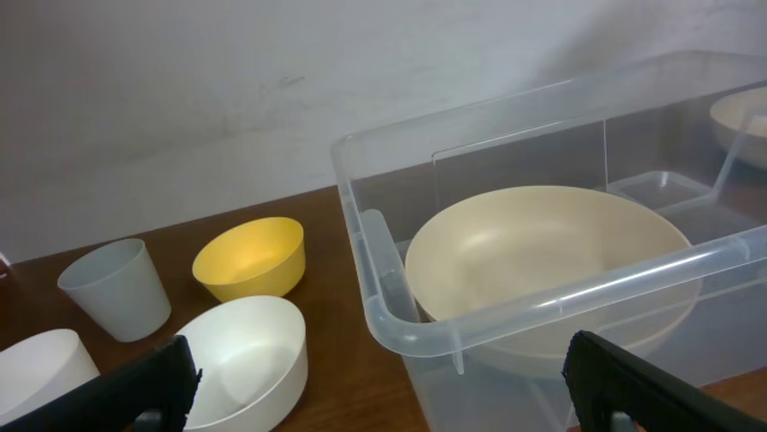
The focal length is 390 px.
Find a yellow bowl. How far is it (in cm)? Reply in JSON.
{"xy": [252, 259], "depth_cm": 44.7}
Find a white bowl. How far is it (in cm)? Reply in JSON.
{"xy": [246, 336], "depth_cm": 33.9}
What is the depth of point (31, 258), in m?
0.65
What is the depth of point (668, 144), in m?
0.43
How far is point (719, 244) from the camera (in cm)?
16.5
